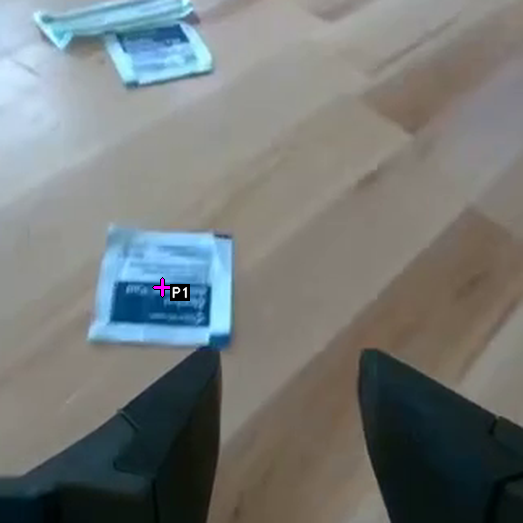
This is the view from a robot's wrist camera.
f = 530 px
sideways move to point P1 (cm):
5 left
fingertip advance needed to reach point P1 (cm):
10
